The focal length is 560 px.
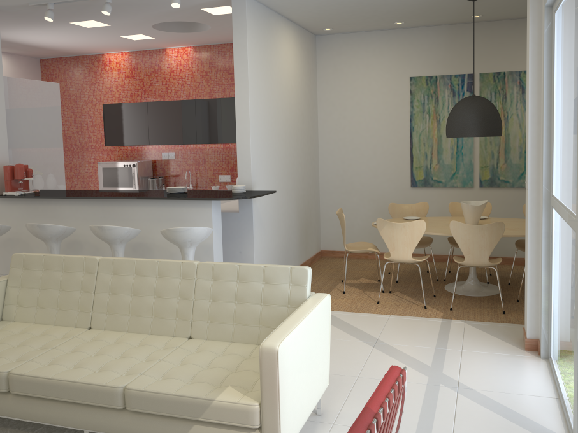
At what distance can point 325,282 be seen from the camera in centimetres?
686

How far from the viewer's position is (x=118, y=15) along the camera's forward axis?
641 centimetres

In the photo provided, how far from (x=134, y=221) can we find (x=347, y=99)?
12.0 ft

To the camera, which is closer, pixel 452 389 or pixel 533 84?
pixel 452 389

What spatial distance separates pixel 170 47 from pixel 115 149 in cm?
190

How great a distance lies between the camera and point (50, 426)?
3.58m

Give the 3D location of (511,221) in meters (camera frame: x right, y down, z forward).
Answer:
(2.56, 0.05, 6.45)

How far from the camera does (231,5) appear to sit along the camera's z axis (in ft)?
19.8

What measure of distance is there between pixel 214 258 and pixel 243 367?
2.19m

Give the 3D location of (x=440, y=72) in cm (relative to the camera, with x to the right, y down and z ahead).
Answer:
(203, -193, 740)

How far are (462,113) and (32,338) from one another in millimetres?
4523

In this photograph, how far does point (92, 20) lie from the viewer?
21.9ft

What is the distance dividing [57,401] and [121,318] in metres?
0.77

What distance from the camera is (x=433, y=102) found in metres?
7.46

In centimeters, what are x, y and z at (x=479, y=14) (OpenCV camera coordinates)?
(234, -248, 676)

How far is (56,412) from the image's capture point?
326 centimetres

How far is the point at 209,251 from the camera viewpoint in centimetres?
538

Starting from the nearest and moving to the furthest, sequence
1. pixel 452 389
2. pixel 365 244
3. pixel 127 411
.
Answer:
1. pixel 127 411
2. pixel 452 389
3. pixel 365 244

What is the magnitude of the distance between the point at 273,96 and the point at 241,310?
10.9 ft

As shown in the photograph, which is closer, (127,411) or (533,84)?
(127,411)

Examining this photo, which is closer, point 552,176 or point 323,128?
point 552,176

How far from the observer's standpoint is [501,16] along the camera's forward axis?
690 centimetres

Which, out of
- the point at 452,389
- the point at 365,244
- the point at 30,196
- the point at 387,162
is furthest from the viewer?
the point at 387,162
